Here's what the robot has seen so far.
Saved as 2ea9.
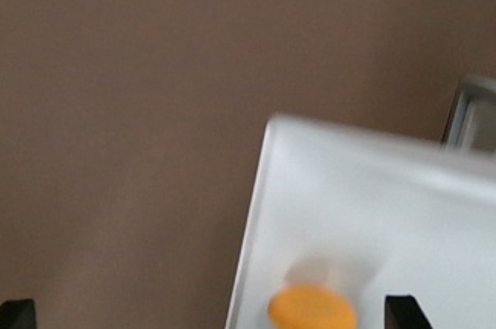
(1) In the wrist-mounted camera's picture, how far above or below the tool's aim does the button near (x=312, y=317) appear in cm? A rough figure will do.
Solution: down: 5
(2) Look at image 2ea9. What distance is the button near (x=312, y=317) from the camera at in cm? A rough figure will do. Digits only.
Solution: 26
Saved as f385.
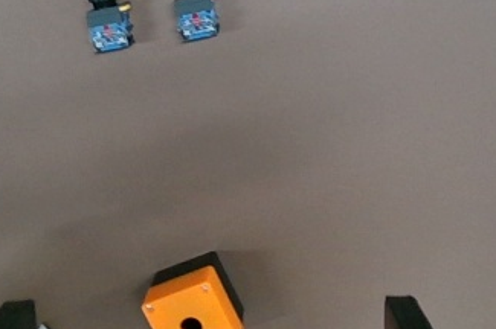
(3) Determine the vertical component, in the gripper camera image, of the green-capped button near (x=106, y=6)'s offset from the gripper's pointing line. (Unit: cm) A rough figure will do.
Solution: up: 10
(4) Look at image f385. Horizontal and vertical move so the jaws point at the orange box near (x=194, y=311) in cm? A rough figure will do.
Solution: left: 4 / down: 19
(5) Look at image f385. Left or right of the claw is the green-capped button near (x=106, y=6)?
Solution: left
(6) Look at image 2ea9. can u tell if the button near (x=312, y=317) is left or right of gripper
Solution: right
